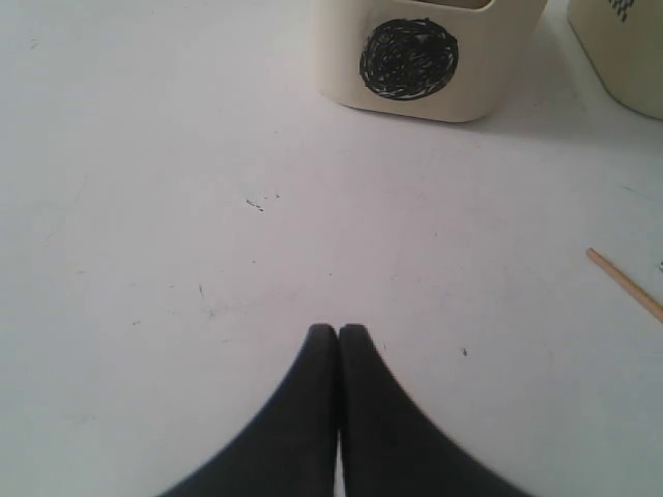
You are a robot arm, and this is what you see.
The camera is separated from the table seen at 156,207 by 11.8in.
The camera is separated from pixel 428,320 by 10.5in.
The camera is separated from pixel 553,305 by 11.2in.
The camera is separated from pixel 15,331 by 9.2in.
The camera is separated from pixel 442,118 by 15.5in.
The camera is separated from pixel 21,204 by 11.4in.
